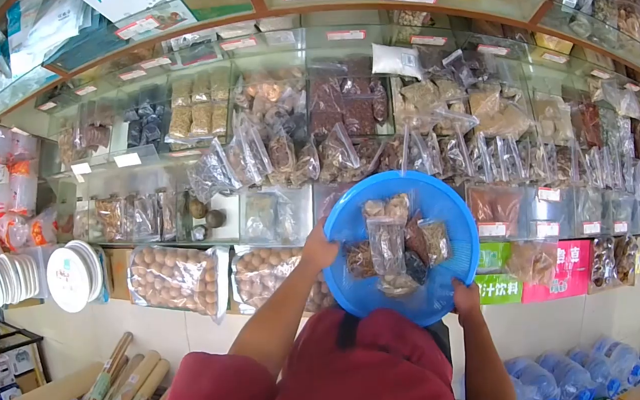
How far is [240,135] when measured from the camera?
0.695 metres

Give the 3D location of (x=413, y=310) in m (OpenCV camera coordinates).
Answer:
(0.225, 0.260, 0.676)

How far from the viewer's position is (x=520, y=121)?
0.672 meters

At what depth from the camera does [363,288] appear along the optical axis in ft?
2.399

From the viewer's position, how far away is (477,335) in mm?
486

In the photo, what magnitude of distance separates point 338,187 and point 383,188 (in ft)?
0.424

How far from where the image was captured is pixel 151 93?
829 millimetres

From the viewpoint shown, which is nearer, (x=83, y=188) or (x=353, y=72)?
(x=353, y=72)

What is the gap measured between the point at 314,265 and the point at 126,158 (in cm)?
61.8

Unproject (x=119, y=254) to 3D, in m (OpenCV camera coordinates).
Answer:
(-0.735, 0.183, 0.941)

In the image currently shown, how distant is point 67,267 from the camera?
2.566 ft

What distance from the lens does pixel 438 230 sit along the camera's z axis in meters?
0.691

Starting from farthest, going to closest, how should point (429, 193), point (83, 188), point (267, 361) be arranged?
1. point (83, 188)
2. point (429, 193)
3. point (267, 361)

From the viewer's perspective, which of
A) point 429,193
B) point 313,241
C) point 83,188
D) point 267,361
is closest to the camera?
point 267,361

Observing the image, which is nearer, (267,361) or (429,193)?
(267,361)

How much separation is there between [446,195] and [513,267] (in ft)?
1.159

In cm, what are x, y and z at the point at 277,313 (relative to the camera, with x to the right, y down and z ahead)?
(-6.7, 17.7, 45.6)

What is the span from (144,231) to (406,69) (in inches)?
36.53

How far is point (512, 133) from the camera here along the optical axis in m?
0.667

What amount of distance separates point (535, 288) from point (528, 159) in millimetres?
418

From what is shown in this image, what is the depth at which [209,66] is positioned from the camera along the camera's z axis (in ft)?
2.550

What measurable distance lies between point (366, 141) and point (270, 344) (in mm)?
498

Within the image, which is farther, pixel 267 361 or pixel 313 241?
pixel 313 241
